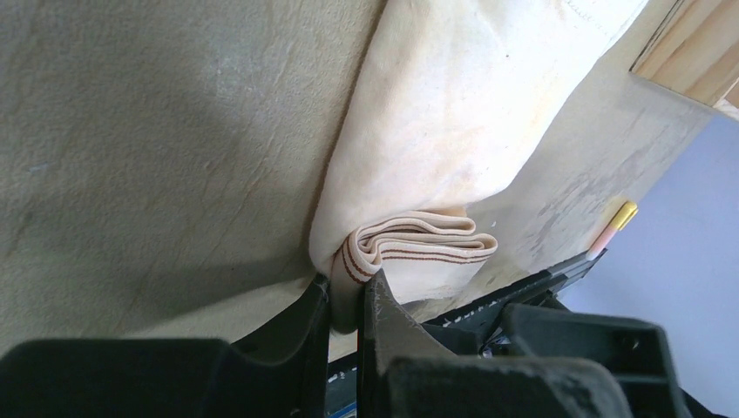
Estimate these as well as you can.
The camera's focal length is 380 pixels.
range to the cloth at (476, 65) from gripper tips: 0.09 metres.
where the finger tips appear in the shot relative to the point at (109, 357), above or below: Above.
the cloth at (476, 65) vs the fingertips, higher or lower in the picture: Higher.
